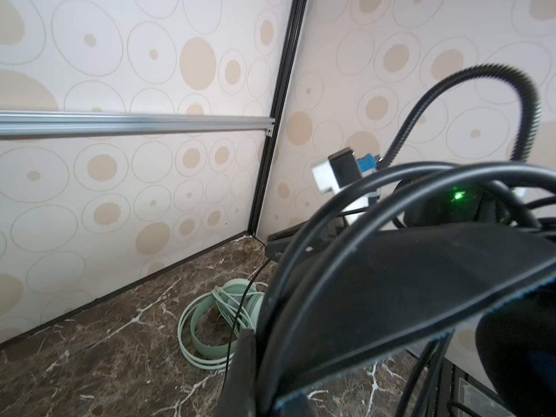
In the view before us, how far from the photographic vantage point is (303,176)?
2.764 feet

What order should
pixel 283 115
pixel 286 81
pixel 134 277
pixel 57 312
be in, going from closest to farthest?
1. pixel 57 312
2. pixel 134 277
3. pixel 286 81
4. pixel 283 115

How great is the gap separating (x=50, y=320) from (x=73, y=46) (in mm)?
560

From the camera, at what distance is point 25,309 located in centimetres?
46.9

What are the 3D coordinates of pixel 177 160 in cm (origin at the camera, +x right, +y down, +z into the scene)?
(-27.6, -12.2, 62.0)

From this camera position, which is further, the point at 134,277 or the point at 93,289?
the point at 134,277

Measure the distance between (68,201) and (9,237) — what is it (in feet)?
0.355

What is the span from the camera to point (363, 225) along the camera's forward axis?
66 mm

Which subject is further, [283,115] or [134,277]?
[283,115]

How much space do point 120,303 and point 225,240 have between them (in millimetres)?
407

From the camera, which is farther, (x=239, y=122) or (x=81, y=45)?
(x=239, y=122)

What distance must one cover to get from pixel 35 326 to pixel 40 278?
0.394 ft

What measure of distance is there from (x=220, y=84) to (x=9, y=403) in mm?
748

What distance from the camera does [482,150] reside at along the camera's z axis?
556mm

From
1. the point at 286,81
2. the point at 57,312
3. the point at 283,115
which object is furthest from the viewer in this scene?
the point at 283,115

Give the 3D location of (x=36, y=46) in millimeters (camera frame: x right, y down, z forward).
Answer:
(-375, -236, 335)

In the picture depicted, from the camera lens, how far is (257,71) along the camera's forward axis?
27.80 inches

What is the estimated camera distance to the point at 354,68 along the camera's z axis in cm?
67.0

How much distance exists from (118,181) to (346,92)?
2.132ft

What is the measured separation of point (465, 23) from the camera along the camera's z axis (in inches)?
20.68

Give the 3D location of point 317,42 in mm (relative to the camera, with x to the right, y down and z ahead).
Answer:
(117, -466, 713)

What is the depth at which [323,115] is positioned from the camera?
29.51 inches

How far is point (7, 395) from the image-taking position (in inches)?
14.95
